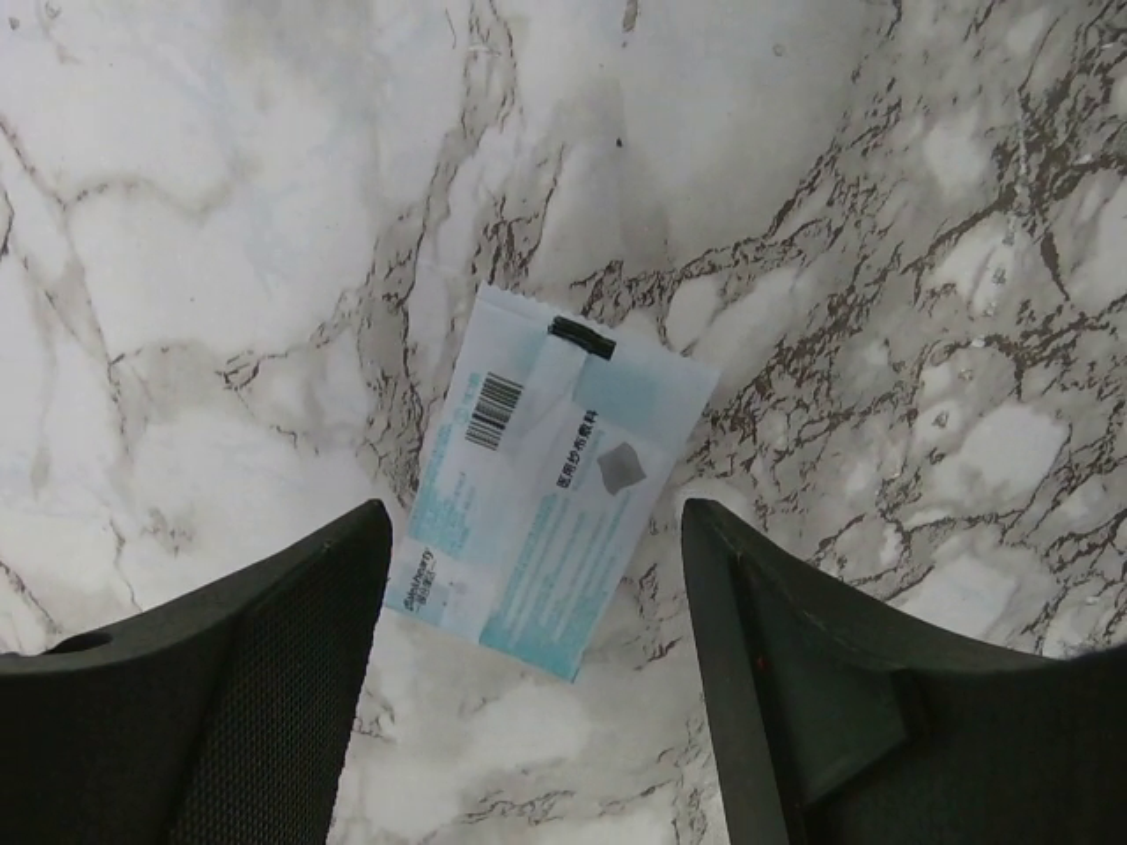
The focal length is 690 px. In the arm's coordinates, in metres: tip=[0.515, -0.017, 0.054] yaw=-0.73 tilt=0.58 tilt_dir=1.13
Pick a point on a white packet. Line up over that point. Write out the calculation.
White packet: at (569, 418)
Spot straight below the gripper: (562, 468)
Offset right in the picture ≈ 0.002 m
Offset up in the picture ≈ 0.014 m
Picture right, in the arm's axes = (cos(yaw), sin(yaw)) = (cos(-0.73), sin(-0.73)) = (0.745, -0.667)
Picture up, in the arm's axes = (-sin(yaw), cos(yaw)) = (0.667, 0.745)
Move = offset right · picture right + offset up · picture up = 0.002 · (0.745, -0.667) + 0.014 · (0.667, 0.745) = (0.011, 0.009) m
Goal = tip + move = (0.515, -0.017) + (0.011, 0.009) = (0.526, -0.008) m
Distance to move = √(0.011² + 0.009²) = 0.014 m
Already lined up (within 0.02 m)? 0.014 < 0.02, so yes
